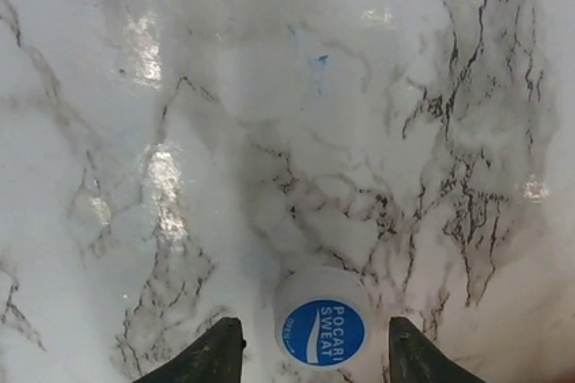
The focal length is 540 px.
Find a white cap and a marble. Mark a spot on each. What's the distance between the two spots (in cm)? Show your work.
White cap: pixel (321, 303), depth ≈ 15.4 cm
Marble: pixel (504, 124), depth ≈ 14.7 cm
Offset across the image ≈ 7.1 cm
Depth offset = 15.4 - 14.7 = 0.7 cm
Total distance = sqrt(offset across the image^2 + depth offset^2) = sqrt(7.1^2 + 0.7^2) = 7.1 cm
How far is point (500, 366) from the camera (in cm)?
19.0
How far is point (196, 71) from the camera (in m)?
0.136
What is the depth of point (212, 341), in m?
0.123
